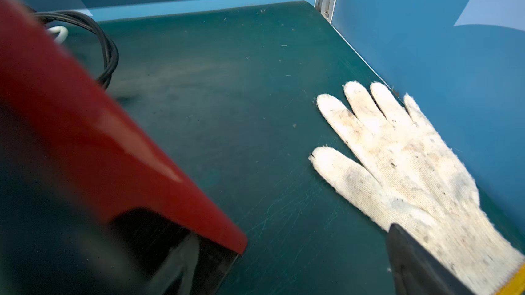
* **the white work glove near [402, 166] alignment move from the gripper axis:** Right 12.2 centimeters and down 4.5 centimeters.
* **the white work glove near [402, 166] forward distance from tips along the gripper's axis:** 12.0 centimeters.
